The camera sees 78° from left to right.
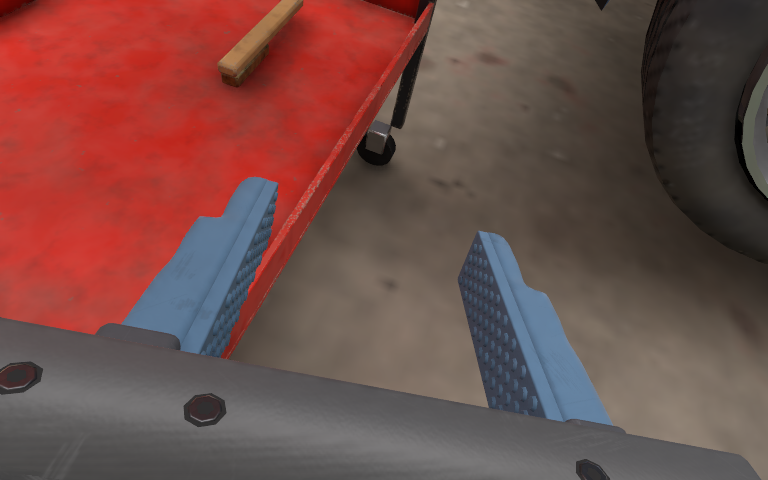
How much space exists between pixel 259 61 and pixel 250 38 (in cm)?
3.1

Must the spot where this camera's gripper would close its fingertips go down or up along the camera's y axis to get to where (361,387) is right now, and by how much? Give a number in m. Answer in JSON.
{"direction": "down", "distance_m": 0.022}

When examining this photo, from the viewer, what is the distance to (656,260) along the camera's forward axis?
999 mm

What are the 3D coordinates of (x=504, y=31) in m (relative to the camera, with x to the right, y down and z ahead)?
(0.380, -0.658, 1.506)

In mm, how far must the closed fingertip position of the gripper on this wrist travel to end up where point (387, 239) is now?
752

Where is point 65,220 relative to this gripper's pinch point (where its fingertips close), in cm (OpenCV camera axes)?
(-29.7, -1.6, 29.8)

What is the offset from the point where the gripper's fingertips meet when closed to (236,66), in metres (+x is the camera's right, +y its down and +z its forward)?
(-0.179, -0.212, 0.437)

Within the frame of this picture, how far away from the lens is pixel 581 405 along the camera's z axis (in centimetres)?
9.3

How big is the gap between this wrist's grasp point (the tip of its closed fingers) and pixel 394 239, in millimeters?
755

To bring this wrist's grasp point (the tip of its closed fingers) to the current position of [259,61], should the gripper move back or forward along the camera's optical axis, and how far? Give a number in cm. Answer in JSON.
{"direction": "forward", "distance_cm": 49.5}

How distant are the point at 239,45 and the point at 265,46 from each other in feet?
0.158

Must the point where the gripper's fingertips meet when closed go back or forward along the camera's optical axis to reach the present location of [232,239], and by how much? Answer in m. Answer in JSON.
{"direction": "back", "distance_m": 0.043}

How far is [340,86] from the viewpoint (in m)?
0.657

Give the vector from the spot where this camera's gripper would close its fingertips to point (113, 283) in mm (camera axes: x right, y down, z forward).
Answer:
(-235, 40, 267)

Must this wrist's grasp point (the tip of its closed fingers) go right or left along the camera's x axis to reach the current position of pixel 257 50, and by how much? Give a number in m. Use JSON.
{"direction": "left", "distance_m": 0.163}

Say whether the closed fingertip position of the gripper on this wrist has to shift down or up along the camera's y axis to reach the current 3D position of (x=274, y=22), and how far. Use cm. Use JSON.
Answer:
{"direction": "up", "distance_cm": 30.0}

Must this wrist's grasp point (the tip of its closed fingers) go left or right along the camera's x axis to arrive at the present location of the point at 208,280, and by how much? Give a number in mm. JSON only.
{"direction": "left", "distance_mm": 32}

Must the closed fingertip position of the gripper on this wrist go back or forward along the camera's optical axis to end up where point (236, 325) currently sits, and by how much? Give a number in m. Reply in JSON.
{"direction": "forward", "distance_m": 0.237}

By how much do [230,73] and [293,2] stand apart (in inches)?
7.60

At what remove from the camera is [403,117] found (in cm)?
94.5
